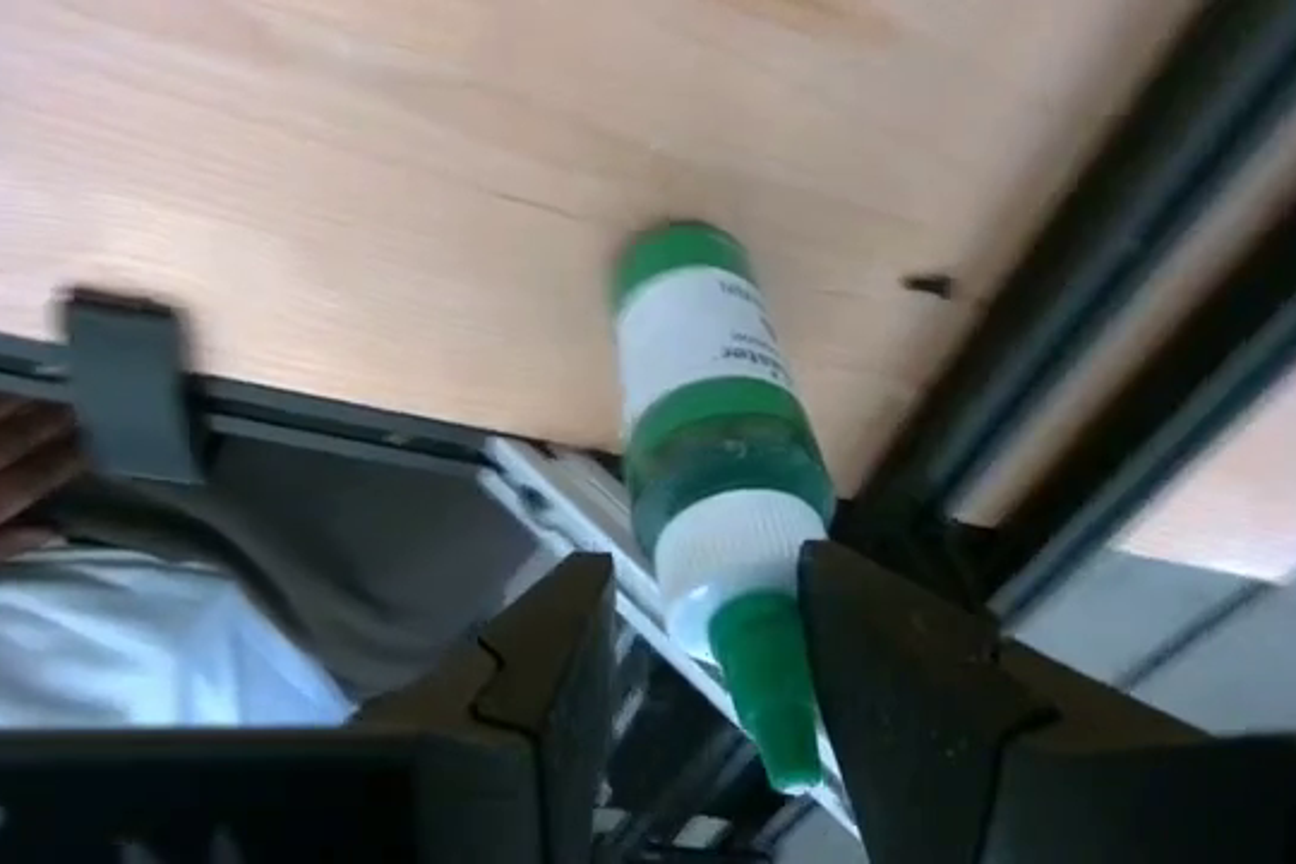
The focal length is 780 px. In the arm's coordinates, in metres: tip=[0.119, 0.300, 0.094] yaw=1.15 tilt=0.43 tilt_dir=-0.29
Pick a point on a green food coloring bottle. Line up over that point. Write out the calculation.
Green food coloring bottle: pixel (702, 411)
Spot straight below the gripper: (700, 505)
Gap right in the image: about 0.003 m
Gap up in the image: about -0.001 m
Image right, in the arm's axes = (cos(yaw), sin(yaw)) = (cos(1.15), sin(1.15)) = (0.408, 0.913)
Image up, in the arm's axes = (-sin(yaw), cos(yaw)) = (-0.913, 0.408)
Move = gap right * image right + gap up * image up = 0.003 * (0.408, 0.913) + (-0.001) * (-0.913, 0.408) = (0.002, 0.002) m
Goal = tip + move = (0.119, 0.300) + (0.002, 0.002) = (0.121, 0.302) m
Distance to move = sqrt(0.002^2 + 0.002^2) = 0.003 m
Lined up already (within 0.02 m)? 0.003 < 0.02, so yes
